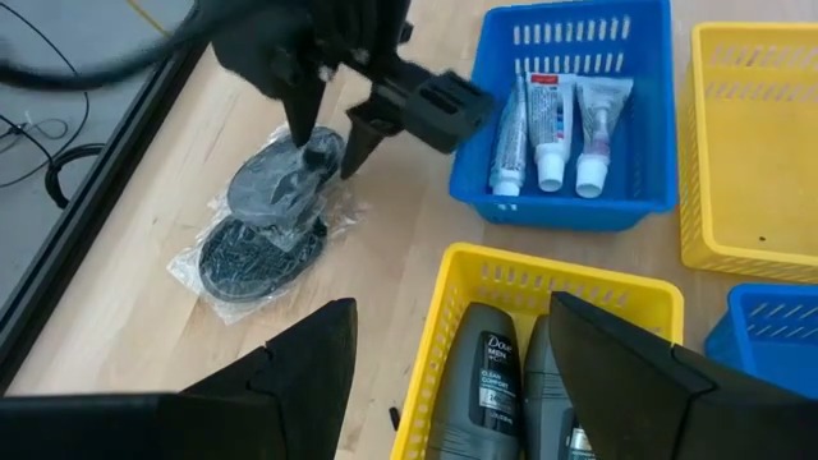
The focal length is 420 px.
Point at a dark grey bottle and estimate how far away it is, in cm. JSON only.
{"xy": [476, 429], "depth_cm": 19.1}
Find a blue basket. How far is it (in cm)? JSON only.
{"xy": [603, 37], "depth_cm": 28.4}
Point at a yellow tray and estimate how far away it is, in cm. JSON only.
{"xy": [506, 280], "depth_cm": 22.5}
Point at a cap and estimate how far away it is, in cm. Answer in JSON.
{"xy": [592, 166], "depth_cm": 26.2}
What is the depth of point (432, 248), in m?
0.280
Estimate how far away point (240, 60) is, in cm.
19.6
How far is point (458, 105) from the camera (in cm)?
20.5
